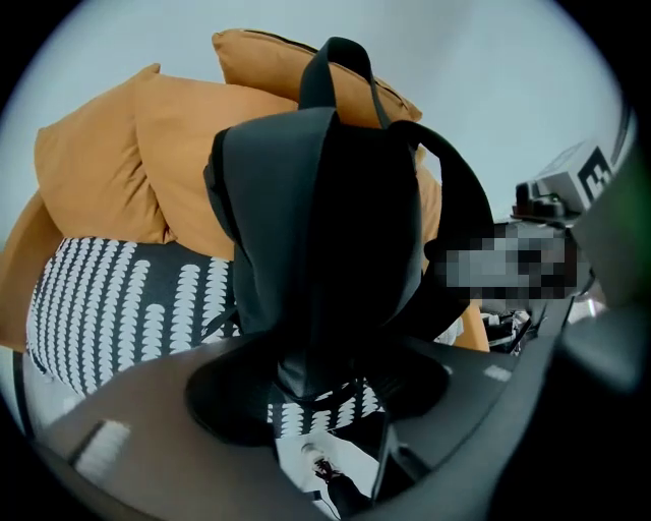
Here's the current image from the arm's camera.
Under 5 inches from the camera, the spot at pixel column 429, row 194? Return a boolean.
false
